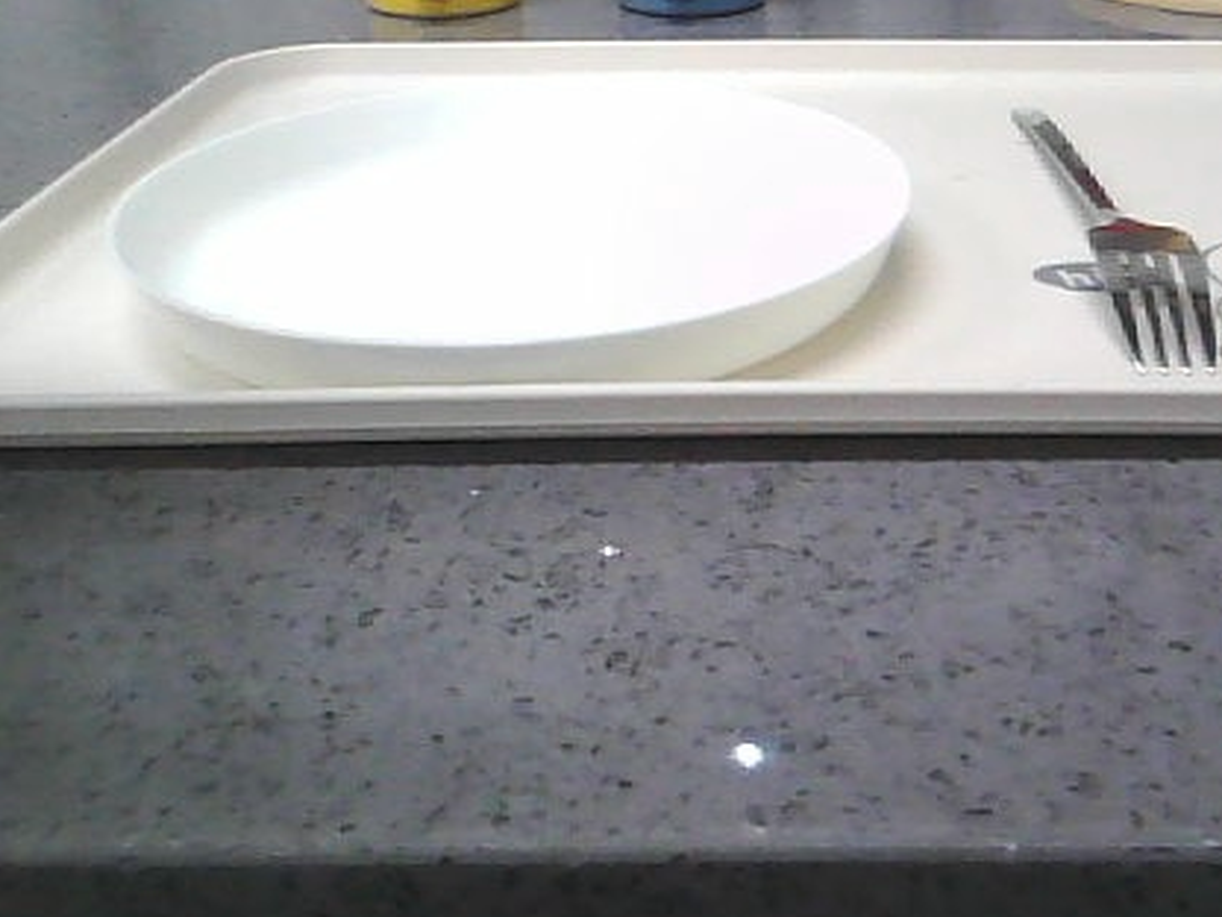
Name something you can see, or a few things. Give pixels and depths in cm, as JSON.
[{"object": "white round plate", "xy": [251, 245], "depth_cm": 36.2}]
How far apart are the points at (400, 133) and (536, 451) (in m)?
0.171
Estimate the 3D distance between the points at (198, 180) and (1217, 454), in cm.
25.4
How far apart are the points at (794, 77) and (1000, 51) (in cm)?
7.2
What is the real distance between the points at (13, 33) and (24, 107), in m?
0.041
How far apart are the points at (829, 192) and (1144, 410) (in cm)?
14.3
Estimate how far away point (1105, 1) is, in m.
0.646
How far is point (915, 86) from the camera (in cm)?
50.3
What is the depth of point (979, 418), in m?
0.267
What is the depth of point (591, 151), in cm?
42.7
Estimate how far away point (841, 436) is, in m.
0.276
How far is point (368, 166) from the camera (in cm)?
40.6
